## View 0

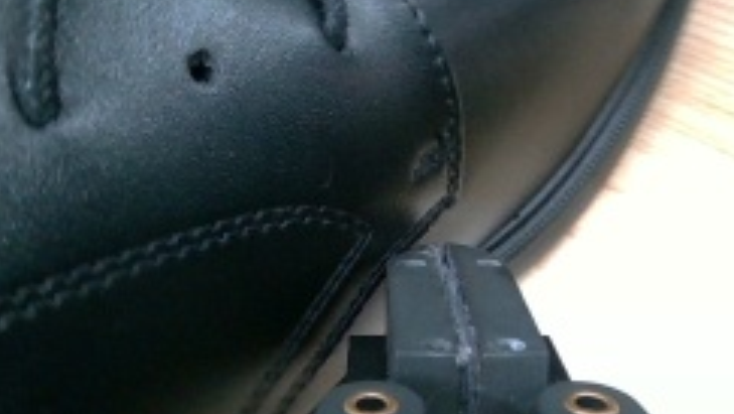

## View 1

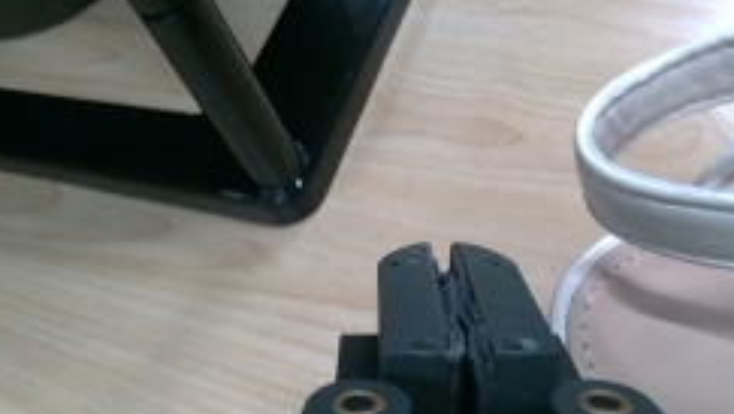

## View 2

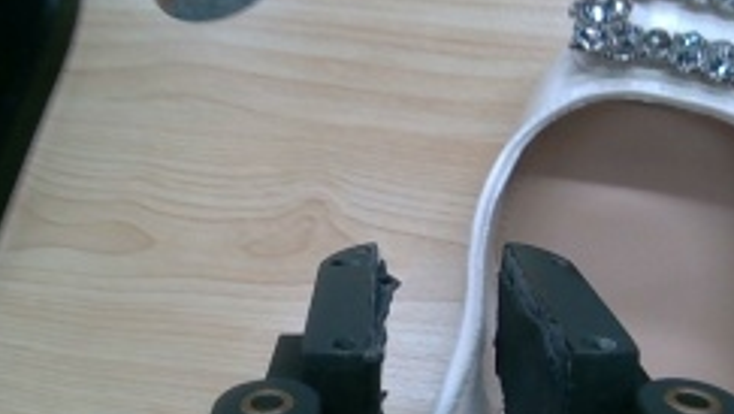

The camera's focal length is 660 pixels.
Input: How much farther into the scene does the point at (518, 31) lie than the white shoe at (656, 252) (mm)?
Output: 53
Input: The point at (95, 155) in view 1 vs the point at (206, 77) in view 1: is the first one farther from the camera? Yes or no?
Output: Yes
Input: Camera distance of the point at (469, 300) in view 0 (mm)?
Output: 88
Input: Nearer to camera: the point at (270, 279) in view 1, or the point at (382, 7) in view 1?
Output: point at (270, 279) in view 1
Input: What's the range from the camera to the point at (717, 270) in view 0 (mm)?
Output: 139
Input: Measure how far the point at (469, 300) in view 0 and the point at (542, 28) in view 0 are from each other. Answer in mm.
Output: 65
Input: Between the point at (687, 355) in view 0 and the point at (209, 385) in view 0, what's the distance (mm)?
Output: 101
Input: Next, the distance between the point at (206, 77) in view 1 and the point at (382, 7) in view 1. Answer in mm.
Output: 88
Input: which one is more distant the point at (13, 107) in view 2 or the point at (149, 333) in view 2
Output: point at (13, 107) in view 2
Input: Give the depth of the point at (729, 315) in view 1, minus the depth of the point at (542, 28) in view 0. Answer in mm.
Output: 25
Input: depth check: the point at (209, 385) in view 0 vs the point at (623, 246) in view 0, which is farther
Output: point at (623, 246) in view 0
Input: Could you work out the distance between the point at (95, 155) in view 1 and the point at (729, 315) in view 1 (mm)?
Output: 195
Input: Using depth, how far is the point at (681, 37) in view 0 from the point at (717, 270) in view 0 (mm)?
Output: 63
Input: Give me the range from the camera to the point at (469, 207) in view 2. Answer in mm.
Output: 183
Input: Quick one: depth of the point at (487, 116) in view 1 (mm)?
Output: 204
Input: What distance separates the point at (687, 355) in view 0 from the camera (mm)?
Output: 132
